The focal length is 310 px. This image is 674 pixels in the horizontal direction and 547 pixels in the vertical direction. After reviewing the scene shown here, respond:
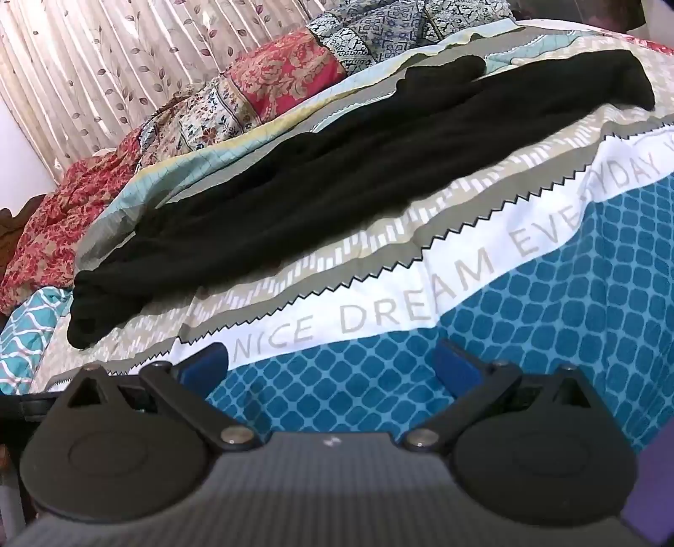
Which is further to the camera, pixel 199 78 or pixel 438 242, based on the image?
pixel 199 78

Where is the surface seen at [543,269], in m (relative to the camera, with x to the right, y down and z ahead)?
(0.107, 0.000, 0.131)

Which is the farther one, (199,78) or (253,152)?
(199,78)

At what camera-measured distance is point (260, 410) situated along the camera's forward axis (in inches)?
6.32

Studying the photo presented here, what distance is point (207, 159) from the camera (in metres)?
0.621

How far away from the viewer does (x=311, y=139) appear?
0.374 m

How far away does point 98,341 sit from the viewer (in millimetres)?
358

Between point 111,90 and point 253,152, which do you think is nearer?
point 253,152

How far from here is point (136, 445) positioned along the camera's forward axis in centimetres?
4.6

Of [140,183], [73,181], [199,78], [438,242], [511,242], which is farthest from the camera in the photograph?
[199,78]

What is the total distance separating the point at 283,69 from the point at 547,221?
0.666m

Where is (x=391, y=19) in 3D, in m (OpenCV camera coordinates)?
(0.149, -0.603, 0.566)

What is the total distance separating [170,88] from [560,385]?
152.1 cm

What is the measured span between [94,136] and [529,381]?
5.740 feet

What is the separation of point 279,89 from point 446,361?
2.265ft

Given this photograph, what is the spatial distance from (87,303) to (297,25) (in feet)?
4.154

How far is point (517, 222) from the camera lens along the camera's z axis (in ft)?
0.519

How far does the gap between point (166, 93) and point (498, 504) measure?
1533mm

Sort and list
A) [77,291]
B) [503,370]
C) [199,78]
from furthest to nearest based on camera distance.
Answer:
[199,78]
[77,291]
[503,370]

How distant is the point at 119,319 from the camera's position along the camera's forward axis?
349mm

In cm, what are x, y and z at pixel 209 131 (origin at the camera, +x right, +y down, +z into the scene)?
(-27.8, -32.2, 63.9)

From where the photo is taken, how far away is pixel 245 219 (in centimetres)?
31.5

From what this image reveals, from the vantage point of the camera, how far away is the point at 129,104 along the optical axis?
1.078 m
